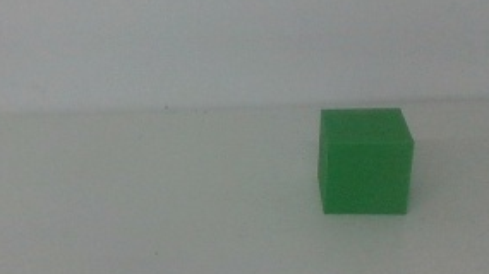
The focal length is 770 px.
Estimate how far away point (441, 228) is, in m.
0.47
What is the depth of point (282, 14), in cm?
60.2
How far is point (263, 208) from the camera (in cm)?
50.2
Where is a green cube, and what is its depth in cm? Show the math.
Location: (368, 142)
Edge pixels: (365, 110), (365, 213)
Span in the image = 213 - 110 = 103 px
True span ~ 6.6 cm
Depth = focal length * true span / span in the image = 770 * 6.6 / 103 = 49.3 cm
